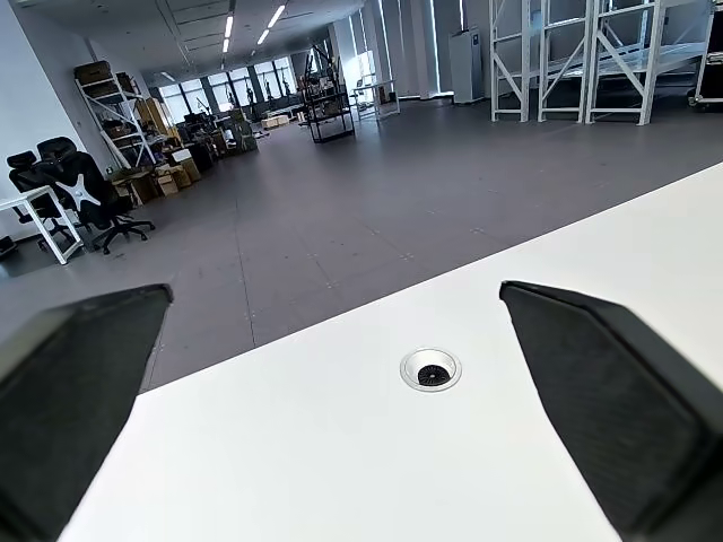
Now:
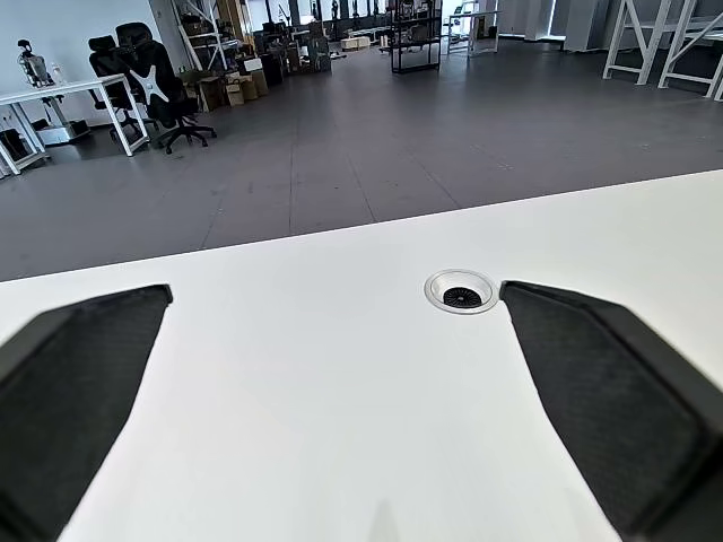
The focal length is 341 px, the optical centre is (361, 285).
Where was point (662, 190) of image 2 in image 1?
[562, 239]
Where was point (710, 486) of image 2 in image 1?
on the gripper
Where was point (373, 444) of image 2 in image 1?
out of view
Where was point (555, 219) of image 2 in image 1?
[488, 282]
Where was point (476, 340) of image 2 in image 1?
[455, 412]
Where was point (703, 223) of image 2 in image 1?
[598, 264]
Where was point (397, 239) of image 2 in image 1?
[366, 326]
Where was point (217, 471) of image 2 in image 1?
out of view
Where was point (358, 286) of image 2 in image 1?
[344, 380]
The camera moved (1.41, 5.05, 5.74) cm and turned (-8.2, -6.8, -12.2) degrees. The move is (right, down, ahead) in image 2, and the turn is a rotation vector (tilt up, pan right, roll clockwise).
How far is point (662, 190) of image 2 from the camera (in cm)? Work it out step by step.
Match in image 1: (562, 239)
Lens distortion: small
Corrected for the turn = (562, 239) rotated by (8.2, 6.8, 12.2) degrees = (638, 236)
Shift in y = 236 - 190 = 46 px
Pixels from centre = 236 - 285 = -49 px
Depth = (focal length * move down - pixels from centre * move ahead) / shift = (341 * 5.05 - (-49) * 5.74) / 46 = (1722.05 - (-281.26)) / 46 = 2003.31 / 46 = 43.6 cm
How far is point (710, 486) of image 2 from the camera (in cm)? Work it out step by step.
Match in image 1: it moves with the camera, so can't triangulate
Depth by eye ~ 4.2 cm
